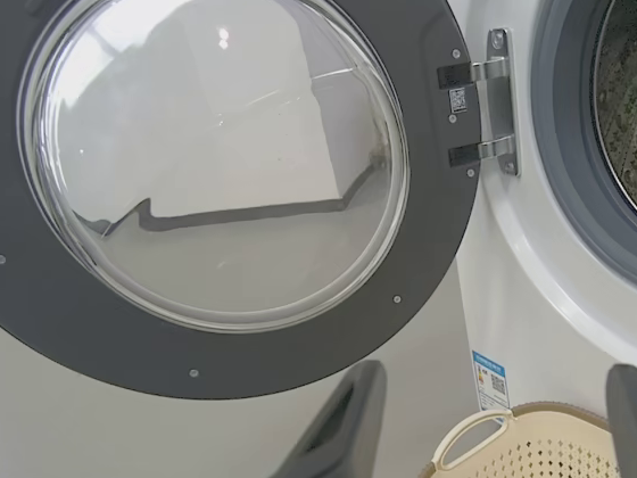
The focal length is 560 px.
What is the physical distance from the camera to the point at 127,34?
16.96 inches

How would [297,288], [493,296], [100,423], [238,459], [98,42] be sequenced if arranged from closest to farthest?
[98,42], [297,288], [493,296], [238,459], [100,423]

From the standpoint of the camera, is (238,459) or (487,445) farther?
(238,459)

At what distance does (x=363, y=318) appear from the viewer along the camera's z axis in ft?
1.758

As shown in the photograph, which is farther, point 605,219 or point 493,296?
point 493,296

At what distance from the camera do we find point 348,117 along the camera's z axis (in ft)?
1.526

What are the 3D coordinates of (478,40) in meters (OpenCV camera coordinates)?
(0.142, -0.181, 0.501)

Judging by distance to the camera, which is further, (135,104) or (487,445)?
(487,445)

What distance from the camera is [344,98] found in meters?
0.459

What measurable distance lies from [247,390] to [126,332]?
11.3 centimetres

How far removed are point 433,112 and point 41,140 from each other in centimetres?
28.9

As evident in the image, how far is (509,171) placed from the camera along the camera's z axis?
530mm

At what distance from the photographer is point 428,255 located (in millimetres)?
532

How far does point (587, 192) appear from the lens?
481 millimetres

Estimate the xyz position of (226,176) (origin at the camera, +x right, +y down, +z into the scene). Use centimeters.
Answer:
(-6.5, -4.5, 45.7)

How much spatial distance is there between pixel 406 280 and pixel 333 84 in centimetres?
19.0

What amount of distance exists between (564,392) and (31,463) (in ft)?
2.590

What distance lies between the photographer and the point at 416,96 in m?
0.480

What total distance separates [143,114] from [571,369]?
1.443 ft

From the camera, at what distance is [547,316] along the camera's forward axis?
0.534 metres

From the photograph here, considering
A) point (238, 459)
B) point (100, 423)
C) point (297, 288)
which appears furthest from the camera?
point (100, 423)

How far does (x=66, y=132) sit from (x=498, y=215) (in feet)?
1.202

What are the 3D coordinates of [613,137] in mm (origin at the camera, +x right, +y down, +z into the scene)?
(291, -106, 516)
